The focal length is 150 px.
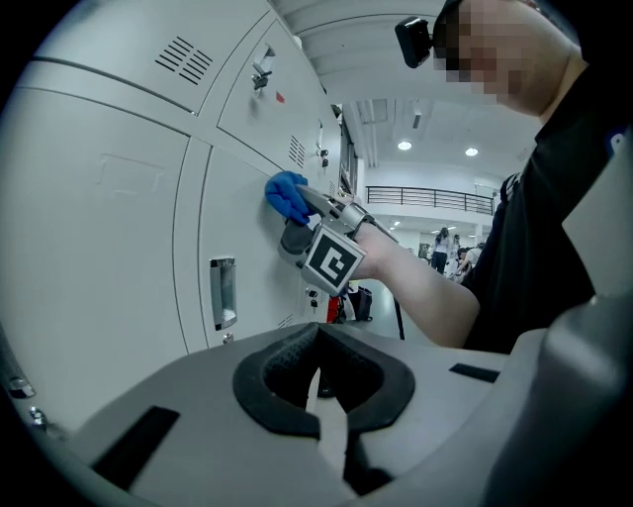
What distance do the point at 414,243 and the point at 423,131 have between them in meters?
4.110

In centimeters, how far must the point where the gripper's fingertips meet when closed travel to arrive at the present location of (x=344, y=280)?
5.0

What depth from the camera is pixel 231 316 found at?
209 mm

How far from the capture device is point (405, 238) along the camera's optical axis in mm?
5557

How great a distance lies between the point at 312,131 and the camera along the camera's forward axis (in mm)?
386

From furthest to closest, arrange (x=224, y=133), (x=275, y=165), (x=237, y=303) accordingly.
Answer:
(x=275, y=165) → (x=237, y=303) → (x=224, y=133)

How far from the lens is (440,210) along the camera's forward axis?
177.81 inches

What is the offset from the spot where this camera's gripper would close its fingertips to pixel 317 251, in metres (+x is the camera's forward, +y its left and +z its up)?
(0.050, 0.006, 0.054)

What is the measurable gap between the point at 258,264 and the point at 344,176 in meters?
3.757

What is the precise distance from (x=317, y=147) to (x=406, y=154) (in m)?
6.242

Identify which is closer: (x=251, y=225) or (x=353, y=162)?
(x=251, y=225)

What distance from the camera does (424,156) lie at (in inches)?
169.31

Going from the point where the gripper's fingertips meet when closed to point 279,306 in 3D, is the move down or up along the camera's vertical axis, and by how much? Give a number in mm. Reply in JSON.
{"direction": "down", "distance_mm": 75}

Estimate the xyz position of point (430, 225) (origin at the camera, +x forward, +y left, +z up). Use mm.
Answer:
(5030, -4515, 1051)

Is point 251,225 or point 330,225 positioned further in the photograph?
point 251,225

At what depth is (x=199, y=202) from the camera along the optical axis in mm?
150

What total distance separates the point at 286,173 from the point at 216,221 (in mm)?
142

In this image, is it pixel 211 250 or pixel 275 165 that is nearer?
pixel 211 250

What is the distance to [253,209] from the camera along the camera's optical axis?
0.774 ft

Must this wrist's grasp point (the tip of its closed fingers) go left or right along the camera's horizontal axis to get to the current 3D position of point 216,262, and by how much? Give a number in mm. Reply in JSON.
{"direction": "left", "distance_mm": 145}

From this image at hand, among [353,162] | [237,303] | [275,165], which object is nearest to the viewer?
[237,303]

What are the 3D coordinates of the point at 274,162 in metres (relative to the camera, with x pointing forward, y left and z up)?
(0.266, 0.084, 0.177)

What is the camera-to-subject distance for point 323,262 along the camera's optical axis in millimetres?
159

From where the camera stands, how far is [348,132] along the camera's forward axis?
3956 mm

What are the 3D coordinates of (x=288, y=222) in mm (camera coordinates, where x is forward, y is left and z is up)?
(235, 45, 48)

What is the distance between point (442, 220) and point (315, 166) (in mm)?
6317

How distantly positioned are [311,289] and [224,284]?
335 millimetres
